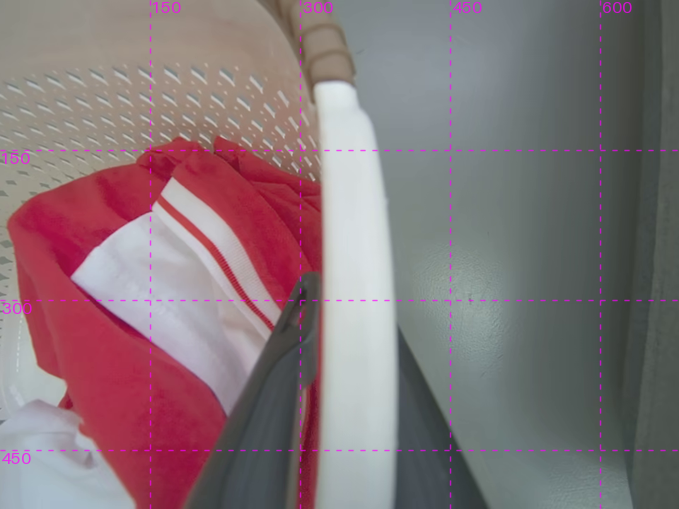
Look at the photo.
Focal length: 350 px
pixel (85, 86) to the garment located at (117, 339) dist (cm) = 13.9
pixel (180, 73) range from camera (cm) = 17.1
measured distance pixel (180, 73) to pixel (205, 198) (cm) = 7.1
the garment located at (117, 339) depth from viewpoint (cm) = 13.2
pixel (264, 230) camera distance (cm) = 15.7
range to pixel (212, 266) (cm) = 15.0
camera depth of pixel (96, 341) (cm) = 12.9
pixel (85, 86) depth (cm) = 17.4
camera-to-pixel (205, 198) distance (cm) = 15.6
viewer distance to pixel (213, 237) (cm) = 15.2
